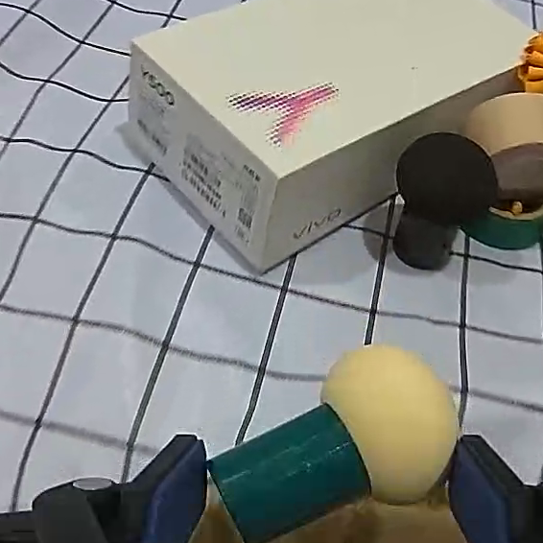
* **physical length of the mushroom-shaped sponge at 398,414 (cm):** 3
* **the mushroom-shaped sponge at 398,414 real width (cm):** 2
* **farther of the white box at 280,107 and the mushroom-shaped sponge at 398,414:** white box
